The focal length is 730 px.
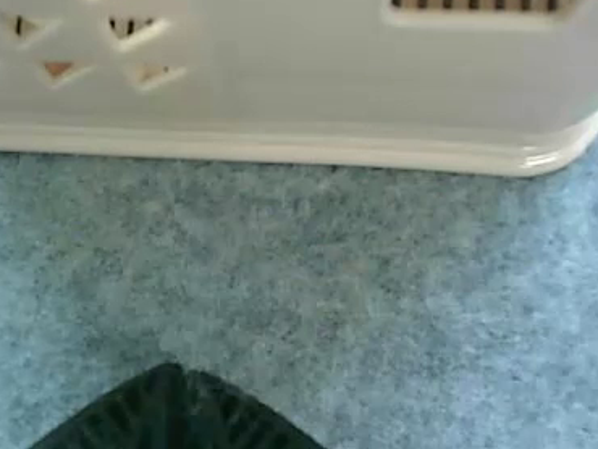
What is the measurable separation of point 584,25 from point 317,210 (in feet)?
0.214

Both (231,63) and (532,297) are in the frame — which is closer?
(231,63)

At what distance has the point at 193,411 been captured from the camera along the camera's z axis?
0.116 m

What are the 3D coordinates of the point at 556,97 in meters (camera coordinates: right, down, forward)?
(0.040, -0.020, 0.120)

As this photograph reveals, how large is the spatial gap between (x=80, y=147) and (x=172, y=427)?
0.207 ft

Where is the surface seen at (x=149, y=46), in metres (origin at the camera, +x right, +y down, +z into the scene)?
(-0.022, -0.026, 0.107)

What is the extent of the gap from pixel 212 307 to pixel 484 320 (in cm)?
5.3

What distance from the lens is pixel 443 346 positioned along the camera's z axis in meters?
0.142

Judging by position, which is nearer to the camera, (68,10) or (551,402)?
(68,10)

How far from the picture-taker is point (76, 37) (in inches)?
4.15

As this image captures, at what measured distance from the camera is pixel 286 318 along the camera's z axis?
0.143 meters

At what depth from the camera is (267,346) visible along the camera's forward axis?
0.466 ft

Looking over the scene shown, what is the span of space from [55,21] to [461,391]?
97mm

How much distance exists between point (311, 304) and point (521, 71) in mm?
59

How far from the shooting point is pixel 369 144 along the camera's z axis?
0.143m

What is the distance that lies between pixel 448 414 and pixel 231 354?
4.2 cm

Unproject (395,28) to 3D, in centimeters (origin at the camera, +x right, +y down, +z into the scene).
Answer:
(1.2, -2.6, 9.8)

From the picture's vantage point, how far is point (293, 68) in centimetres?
11.2

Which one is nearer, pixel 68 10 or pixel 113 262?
pixel 68 10

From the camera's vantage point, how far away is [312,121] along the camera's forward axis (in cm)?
13.5

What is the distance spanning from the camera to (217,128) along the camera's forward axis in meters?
0.141
